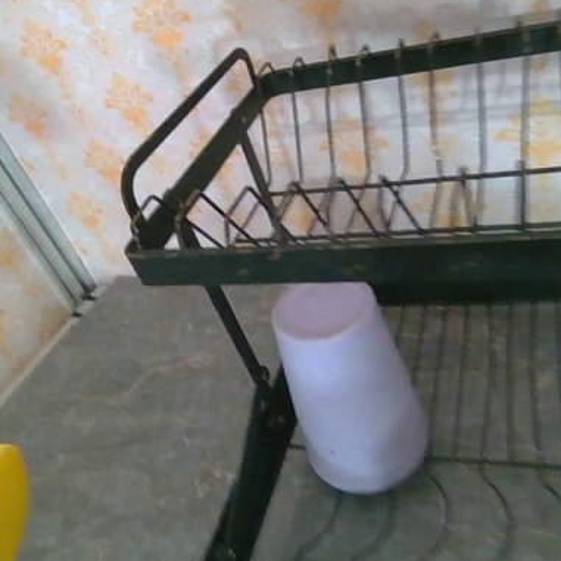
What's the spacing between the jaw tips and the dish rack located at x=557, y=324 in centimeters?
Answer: about 42.2 cm
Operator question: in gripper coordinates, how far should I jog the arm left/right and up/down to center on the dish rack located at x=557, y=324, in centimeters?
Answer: 20.6 cm right, then 17.8 cm down
